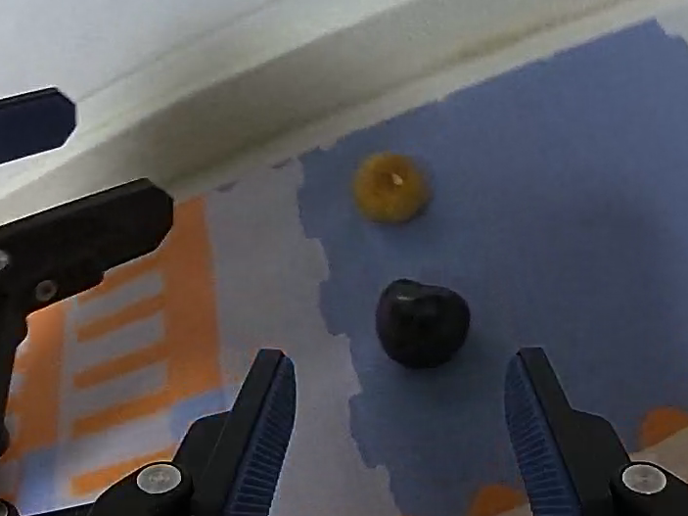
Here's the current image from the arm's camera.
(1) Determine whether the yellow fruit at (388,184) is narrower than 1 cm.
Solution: no
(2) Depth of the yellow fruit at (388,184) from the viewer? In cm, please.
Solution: 22.8
